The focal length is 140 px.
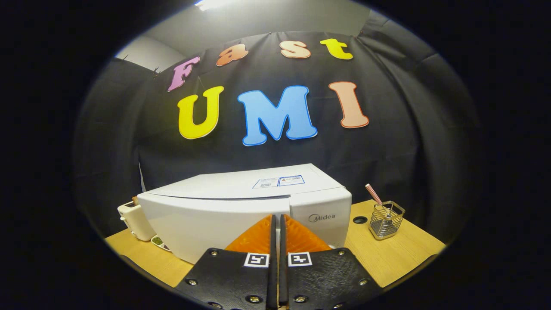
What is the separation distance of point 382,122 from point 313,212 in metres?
0.649

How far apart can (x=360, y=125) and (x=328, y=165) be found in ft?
0.862

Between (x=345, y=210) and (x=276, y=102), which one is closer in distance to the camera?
(x=345, y=210)

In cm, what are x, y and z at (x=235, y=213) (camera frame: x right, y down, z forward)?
(-5.1, 7.0, 14.7)

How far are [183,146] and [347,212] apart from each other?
0.807 m

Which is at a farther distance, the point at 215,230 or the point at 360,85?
the point at 360,85

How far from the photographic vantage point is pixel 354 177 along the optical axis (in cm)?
57.2

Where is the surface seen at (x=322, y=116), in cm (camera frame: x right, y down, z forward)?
(18.9, -22.4, 58.0)

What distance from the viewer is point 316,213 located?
0.149 meters

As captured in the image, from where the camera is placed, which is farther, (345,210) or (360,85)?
(360,85)

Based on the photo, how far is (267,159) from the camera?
61.7cm

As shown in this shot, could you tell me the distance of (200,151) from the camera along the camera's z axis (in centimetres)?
64.0

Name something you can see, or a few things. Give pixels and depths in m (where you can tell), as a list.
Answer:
- dish (160, 243)
- wire basket (385, 220)
- microwave (241, 206): 0.155 m

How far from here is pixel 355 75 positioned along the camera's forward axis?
545mm

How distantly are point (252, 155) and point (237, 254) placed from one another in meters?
0.572

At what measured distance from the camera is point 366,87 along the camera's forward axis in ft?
1.744

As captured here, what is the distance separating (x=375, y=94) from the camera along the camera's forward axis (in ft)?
1.707

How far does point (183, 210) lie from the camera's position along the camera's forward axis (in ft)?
0.510
